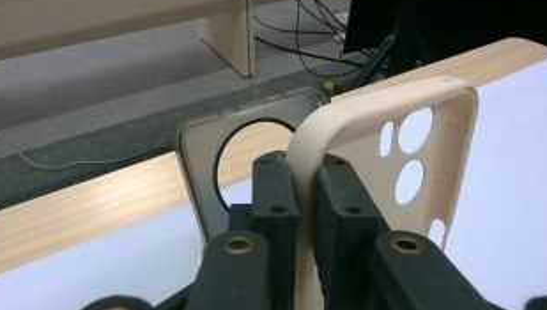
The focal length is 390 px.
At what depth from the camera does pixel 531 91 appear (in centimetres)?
46.8

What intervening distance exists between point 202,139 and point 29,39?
1471 mm

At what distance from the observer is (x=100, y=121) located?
1604 mm

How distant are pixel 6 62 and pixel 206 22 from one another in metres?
1.089

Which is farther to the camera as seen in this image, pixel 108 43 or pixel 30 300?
pixel 108 43

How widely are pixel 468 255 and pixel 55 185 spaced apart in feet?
4.496

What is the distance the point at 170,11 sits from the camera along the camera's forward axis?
1505 millimetres

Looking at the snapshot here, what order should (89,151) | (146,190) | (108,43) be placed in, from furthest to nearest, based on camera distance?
1. (108,43)
2. (89,151)
3. (146,190)

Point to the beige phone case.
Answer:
(386,158)

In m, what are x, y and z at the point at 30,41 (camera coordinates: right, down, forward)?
(-0.851, -0.398, 1.325)

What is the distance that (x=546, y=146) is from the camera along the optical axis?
0.387m

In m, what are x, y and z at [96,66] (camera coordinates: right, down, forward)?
(-0.921, -0.460, 1.976)

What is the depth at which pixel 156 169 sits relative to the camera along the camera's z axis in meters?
0.394

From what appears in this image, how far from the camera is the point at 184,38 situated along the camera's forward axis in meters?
2.229

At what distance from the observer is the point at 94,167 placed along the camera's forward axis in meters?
1.383

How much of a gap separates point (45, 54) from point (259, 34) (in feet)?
3.903

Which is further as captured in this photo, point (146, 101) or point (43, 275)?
point (146, 101)

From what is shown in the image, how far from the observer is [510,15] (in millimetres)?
1173
